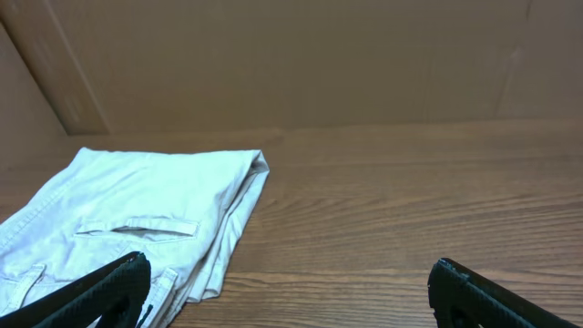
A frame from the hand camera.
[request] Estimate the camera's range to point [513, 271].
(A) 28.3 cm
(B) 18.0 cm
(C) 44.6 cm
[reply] A
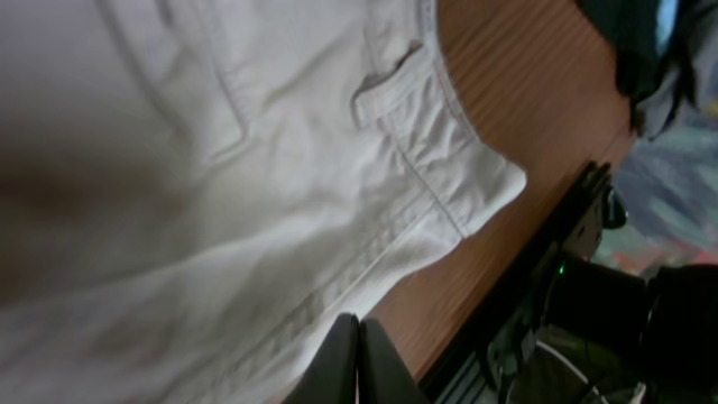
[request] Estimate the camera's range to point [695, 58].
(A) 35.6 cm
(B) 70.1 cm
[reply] A
